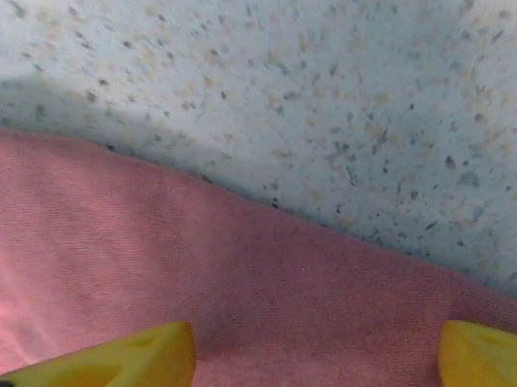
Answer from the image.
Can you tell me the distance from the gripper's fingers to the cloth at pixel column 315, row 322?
About 0.6 centimetres straight-line.

